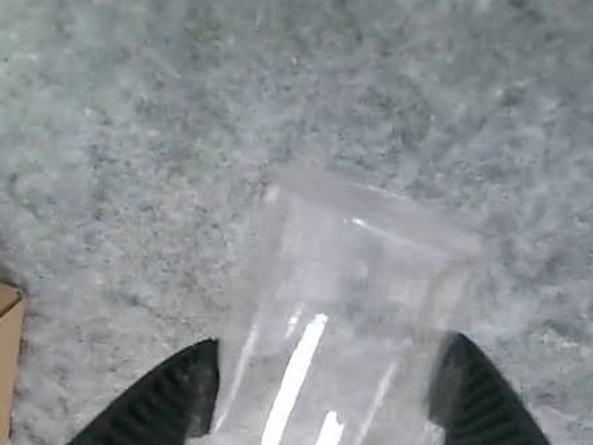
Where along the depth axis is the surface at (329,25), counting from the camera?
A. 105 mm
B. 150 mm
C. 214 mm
B. 150 mm
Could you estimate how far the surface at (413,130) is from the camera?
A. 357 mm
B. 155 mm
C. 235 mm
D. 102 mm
B. 155 mm
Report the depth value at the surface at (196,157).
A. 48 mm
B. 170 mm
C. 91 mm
B. 170 mm
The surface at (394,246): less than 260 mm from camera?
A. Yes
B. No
A. Yes
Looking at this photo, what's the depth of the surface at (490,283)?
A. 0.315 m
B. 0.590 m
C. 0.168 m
C. 0.168 m
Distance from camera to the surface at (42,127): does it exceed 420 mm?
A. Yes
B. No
B. No
